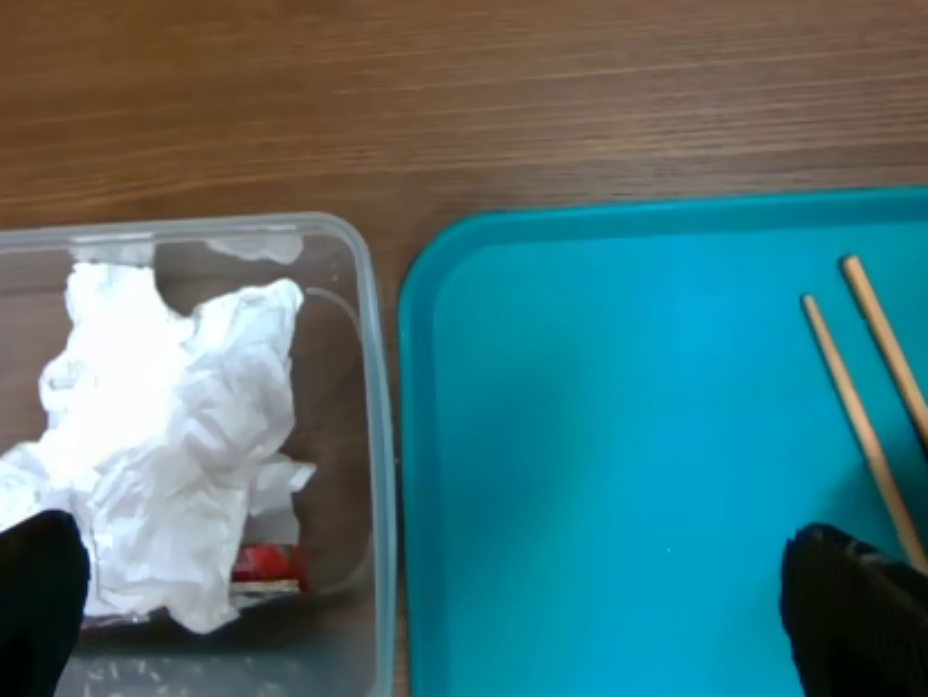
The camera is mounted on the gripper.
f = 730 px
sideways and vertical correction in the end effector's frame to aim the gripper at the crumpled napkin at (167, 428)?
Left by 12.0 cm; down by 12.3 cm
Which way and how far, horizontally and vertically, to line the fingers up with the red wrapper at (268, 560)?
Left by 7.2 cm; down by 16.8 cm
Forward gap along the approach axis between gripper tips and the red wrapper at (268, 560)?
~15.9 cm
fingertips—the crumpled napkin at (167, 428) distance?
~25.9 cm
